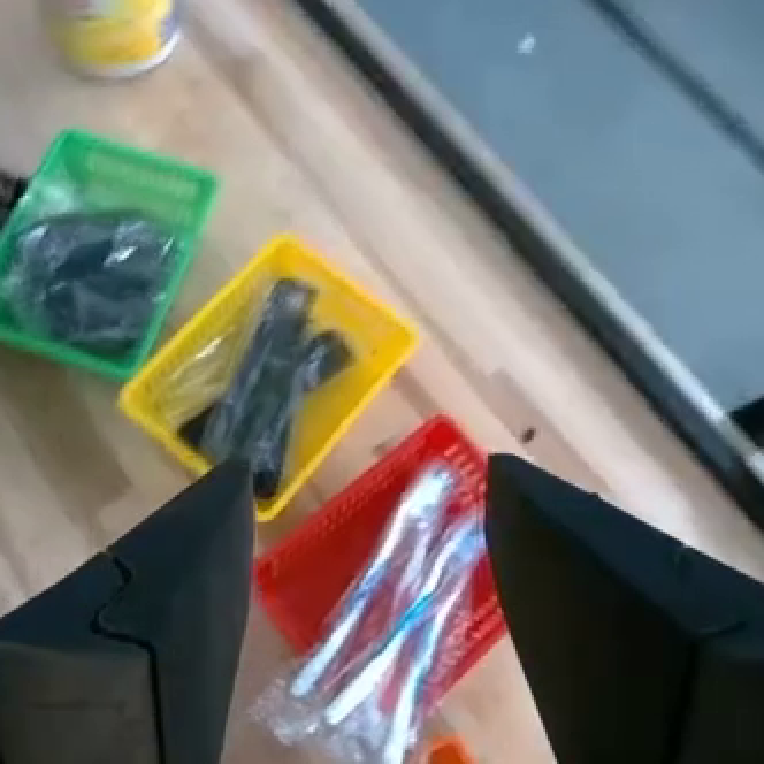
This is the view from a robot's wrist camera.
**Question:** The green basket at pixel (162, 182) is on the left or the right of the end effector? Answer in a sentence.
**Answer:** From the hand's current position, the green basket at pixel (162, 182) is to the left.

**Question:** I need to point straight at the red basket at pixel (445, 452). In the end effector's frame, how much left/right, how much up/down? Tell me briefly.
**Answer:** Move 72 mm to the right and 157 mm down.

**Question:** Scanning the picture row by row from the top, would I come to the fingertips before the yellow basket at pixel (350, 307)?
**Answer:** No.

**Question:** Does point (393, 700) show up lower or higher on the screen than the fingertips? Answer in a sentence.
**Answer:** Point (393, 700) is lower in the shot.

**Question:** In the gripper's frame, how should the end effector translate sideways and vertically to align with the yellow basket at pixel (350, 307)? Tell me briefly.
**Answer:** You'd move 16 mm to the right and 83 mm down.

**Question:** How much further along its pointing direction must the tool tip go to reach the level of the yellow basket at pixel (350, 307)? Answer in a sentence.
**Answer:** The gripper's remaining advance to be level with the yellow basket at pixel (350, 307) is 363 mm.

